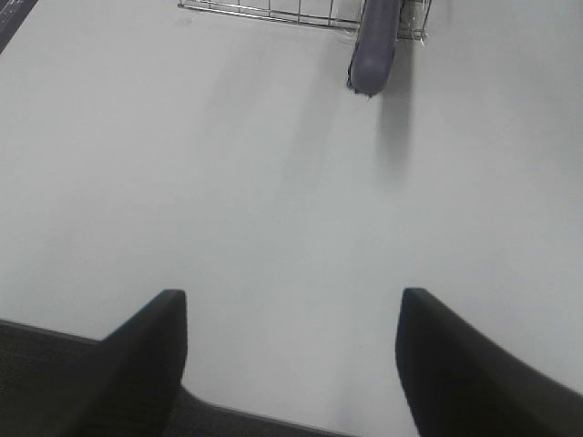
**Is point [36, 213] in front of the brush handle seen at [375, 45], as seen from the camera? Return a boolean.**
false

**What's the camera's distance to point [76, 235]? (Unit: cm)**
Looks like 38.2 centimetres.

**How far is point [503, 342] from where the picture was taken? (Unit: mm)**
Looks like 343 millimetres.

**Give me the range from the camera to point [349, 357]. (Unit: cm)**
33.4 centimetres or so.

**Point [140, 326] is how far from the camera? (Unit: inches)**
About 3.7 inches from the camera.

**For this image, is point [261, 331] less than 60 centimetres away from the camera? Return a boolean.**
true

